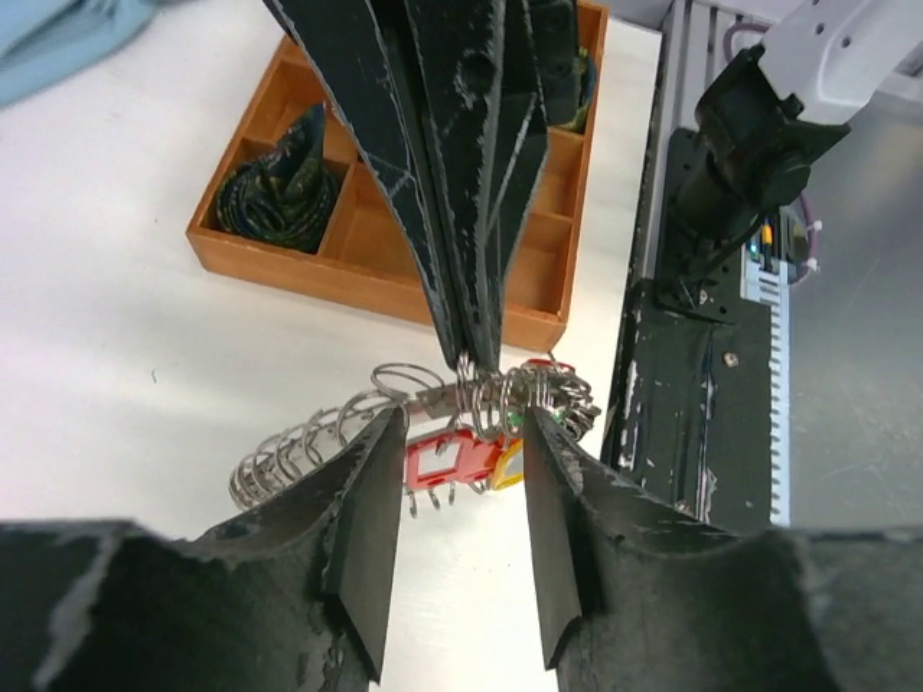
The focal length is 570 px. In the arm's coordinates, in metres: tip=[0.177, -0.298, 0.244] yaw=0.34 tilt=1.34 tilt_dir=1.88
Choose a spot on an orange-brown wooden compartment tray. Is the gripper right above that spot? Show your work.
Orange-brown wooden compartment tray: at (380, 284)
Spot straight below the gripper: (425, 535)
Error right in the image ~ -0.035 m
Error up in the image ~ 0.152 m
Image right, in the arm's axes = (cos(yaw), sin(yaw)) = (cos(0.34), sin(0.34)) = (0.943, 0.333)
Image up, in the arm's axes = (-sin(yaw), cos(yaw)) = (-0.333, 0.943)
Move = error right * image right + error up * image up = -0.035 * (0.943, 0.333) + 0.152 * (-0.333, 0.943) = (-0.084, 0.132) m
Target = tip + move = (0.177, -0.298) + (-0.084, 0.132) = (0.093, -0.166) m
Distance to move = sqrt((-0.084)**2 + 0.132**2) = 0.156 m
Lined up (within 0.02 m)? 0.156 >= 0.02, so no
